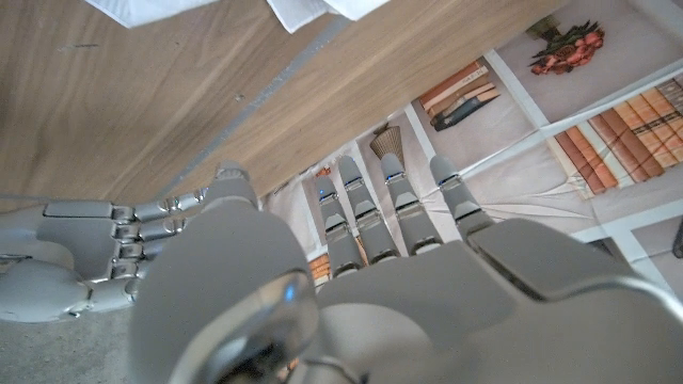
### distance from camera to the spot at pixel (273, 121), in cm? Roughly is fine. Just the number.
45

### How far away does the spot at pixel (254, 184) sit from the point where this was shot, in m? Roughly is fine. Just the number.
0.64

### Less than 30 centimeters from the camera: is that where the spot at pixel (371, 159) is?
No.

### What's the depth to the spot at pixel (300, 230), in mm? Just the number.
670

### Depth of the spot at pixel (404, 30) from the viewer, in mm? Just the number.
365

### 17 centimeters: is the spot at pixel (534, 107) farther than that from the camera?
Yes.

